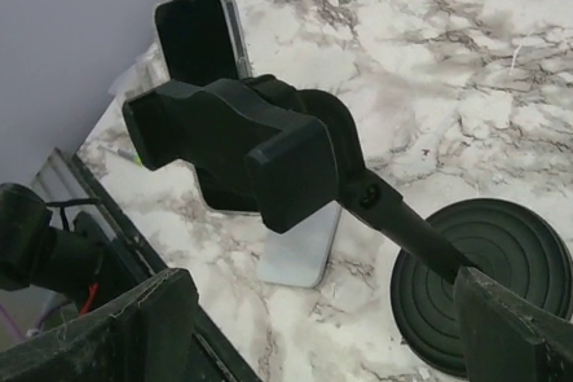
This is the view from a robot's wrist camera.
Is the phone stand at (281, 144) less than 30 millimetres away from the gripper tips or not? True or false?
=> False
